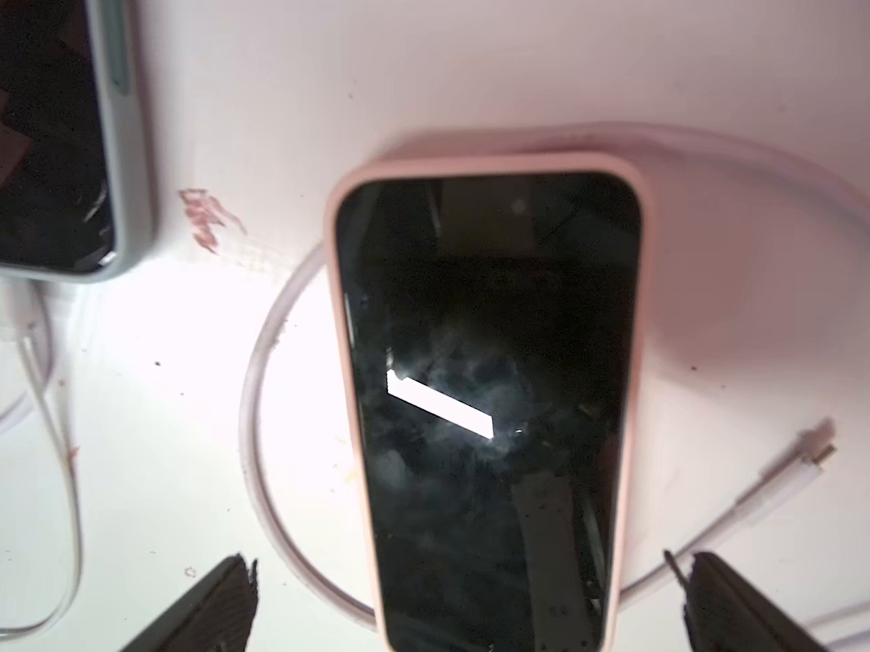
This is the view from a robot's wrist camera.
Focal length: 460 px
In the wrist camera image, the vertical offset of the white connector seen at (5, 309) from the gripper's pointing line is 3.9 centimetres up.
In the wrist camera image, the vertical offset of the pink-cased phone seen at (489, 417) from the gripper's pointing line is 1.3 centimetres up.
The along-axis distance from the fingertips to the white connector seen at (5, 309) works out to 4.2 centimetres.
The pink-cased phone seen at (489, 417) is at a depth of 12.0 centimetres.
